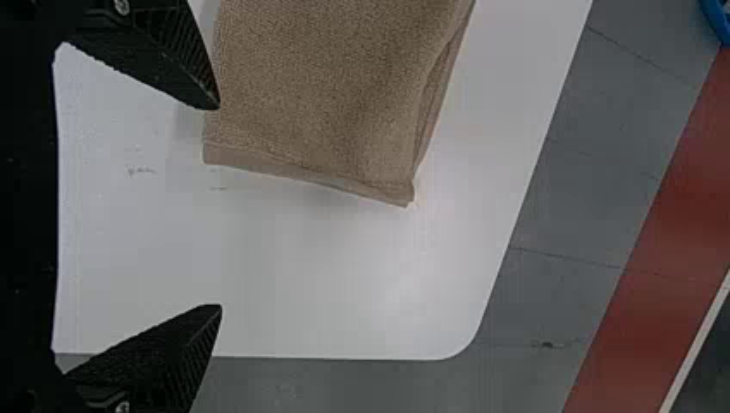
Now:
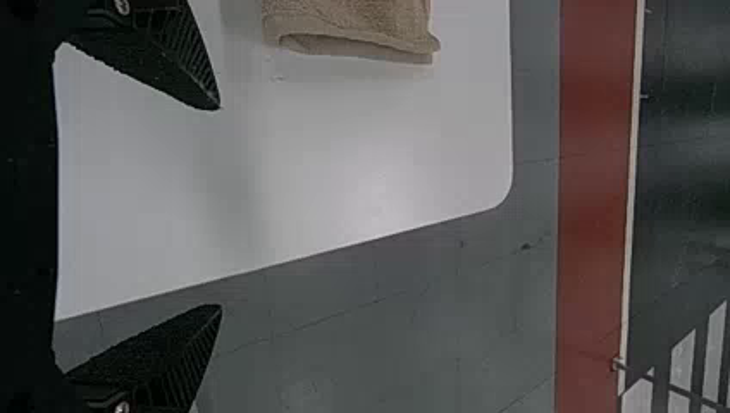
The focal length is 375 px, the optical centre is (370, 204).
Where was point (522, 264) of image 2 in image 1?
[538, 359]
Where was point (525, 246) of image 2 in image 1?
[547, 344]
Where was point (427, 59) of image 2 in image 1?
[402, 201]
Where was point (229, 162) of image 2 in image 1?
[139, 257]
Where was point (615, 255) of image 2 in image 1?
[654, 391]
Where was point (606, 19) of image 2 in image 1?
out of view
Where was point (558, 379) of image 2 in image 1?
out of view
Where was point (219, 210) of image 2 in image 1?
[115, 297]
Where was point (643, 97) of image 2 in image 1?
out of view
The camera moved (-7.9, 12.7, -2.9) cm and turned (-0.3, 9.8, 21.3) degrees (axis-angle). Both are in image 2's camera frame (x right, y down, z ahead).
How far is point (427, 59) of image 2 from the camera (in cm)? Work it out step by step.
Match in image 1: (402, 201)
Lens distortion: small
With the camera's turn undone = (402, 201) rotated by (0.3, -9.8, -21.3) degrees = (336, 199)
Disparity in y = 199 - 59 = 140 px
Pixels from centre = 199 - 204 = -5 px
Depth = (focal length × move down - pixels from centre × move ahead) / disparity = (375 × 12.7 - (-5) × (-2.9)) / 140 = (4762.5 - 14.5) / 140 = 4748 / 140 = 33.9 cm
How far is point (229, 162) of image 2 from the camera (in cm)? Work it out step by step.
Match in image 1: (139, 257)
Lens distortion: small
With the camera's turn undone = (139, 257) rotated by (0.3, -9.8, -21.3) degrees = (83, 365)
Disparity in y = 365 - 162 = 203 px
Pixels from centre = 365 - 204 = 161 px
Depth = (focal length × move down - pixels from centre × move ahead) / disparity = (375 × 12.7 - 161 × (-2.9)) / 203 = (4762.5 - (-466.9)) / 203 = 5229.4 / 203 = 25.8 cm
